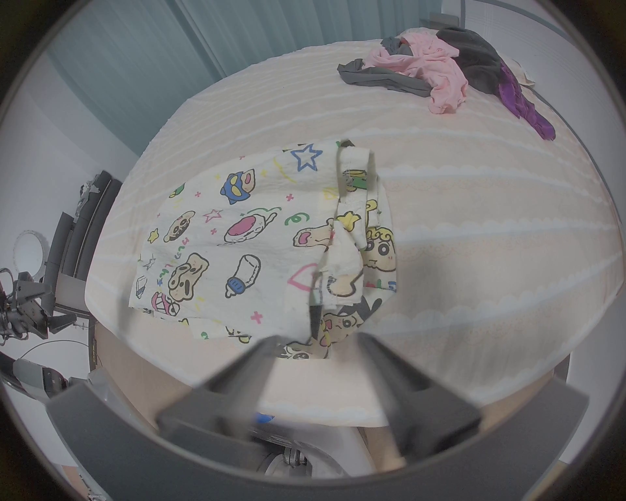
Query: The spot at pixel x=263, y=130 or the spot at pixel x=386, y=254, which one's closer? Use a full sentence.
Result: Of the spot at pixel x=386, y=254 and the spot at pixel x=263, y=130, the lower depth value goes to the spot at pixel x=386, y=254.
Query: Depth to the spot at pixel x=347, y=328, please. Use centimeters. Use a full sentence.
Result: The distance from the camera to the spot at pixel x=347, y=328 is 11.5 centimeters.
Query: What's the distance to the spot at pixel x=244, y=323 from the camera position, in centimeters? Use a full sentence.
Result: The spot at pixel x=244, y=323 appears at a camera distance of 10.2 centimeters.
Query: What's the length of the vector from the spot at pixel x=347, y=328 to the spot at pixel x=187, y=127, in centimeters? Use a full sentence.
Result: As the crow flies, the spot at pixel x=347, y=328 to the spot at pixel x=187, y=127 is 75.7 centimeters.
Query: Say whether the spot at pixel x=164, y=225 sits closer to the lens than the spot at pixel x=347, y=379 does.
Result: No.
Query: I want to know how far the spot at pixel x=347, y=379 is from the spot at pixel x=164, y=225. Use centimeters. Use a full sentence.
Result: From the spot at pixel x=347, y=379 to the spot at pixel x=164, y=225 it is 27.3 centimeters.
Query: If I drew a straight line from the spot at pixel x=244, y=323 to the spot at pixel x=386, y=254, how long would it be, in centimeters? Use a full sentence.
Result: Taking depth into account, the spot at pixel x=244, y=323 and the spot at pixel x=386, y=254 are 11.5 centimeters apart.
